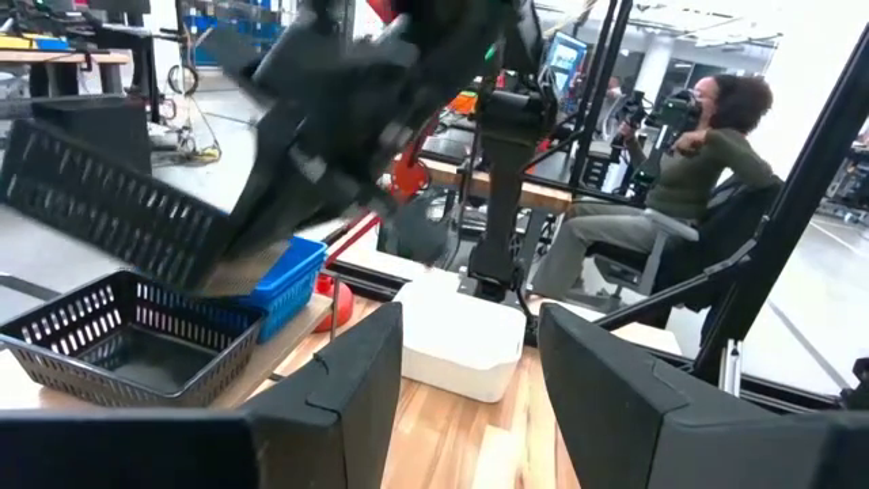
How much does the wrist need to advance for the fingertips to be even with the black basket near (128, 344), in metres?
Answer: 0.243 meters
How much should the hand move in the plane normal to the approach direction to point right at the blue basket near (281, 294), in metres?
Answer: 0.158 meters to the left and 0.127 meters down
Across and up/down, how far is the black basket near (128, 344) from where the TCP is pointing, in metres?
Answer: 0.290 meters to the left and 0.160 meters down
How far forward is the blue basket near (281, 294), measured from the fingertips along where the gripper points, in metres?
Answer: 0.278 meters
